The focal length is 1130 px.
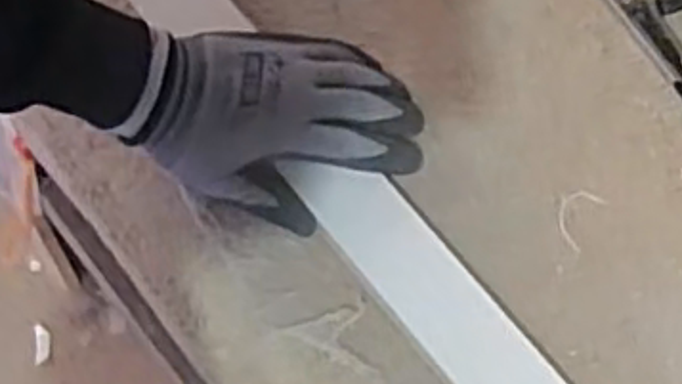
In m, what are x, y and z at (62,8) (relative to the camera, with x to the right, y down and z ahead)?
(-0.147, -0.097, 0.607)

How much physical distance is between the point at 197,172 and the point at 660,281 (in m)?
0.28

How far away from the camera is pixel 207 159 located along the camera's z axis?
2.201ft

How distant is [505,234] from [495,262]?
0.02 m

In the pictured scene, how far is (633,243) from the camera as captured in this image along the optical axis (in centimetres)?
66.9

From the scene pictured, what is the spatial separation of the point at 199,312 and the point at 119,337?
1.02 metres

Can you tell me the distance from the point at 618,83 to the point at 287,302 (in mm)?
259

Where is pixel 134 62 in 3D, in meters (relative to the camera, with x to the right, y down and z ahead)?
(-0.113, -0.072, 0.630)

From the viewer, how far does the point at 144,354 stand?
5.394 ft

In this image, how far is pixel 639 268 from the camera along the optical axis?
0.66 meters

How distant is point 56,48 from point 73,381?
1103 millimetres

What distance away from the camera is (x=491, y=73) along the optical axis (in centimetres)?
73.7

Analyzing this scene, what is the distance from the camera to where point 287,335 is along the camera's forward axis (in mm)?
650

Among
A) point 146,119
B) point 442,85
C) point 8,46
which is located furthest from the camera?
point 442,85

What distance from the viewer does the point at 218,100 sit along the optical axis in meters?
0.67

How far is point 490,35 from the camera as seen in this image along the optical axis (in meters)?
0.75

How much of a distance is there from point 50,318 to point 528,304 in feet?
3.72

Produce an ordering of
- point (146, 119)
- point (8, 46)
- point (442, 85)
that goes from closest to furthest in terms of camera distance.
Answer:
1. point (8, 46)
2. point (146, 119)
3. point (442, 85)

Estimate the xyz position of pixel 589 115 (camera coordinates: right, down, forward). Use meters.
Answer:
(0.159, -0.049, 0.713)

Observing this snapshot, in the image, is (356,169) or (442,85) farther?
(442,85)

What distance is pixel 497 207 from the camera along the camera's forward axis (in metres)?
0.68

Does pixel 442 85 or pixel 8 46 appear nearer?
pixel 8 46

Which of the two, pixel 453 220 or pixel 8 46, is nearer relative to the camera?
pixel 8 46
